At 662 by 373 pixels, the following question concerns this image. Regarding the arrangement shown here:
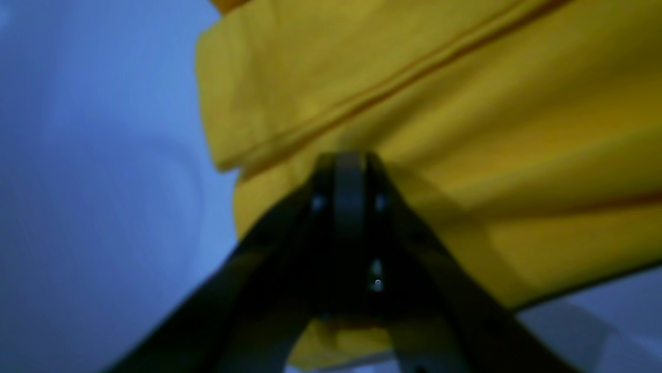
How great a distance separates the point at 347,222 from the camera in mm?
98

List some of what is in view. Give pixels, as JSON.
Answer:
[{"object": "T-shirt", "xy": [491, 77]}]

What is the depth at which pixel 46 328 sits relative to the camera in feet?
0.621

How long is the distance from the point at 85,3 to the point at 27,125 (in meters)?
0.073

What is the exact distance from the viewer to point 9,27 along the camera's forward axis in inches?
9.29

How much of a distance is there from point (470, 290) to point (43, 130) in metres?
0.223

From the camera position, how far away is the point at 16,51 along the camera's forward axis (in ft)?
0.749

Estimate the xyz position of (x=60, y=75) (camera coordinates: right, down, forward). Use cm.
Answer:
(-13.4, -5.5, 20.1)

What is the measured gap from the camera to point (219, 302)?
0.216ft

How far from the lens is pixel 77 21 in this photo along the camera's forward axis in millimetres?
198

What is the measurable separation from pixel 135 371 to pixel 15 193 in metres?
0.216

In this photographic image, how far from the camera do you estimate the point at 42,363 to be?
0.615 ft

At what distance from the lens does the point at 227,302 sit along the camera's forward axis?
0.065 metres

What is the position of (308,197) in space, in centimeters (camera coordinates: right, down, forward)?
(-0.6, 0.3, 10.1)
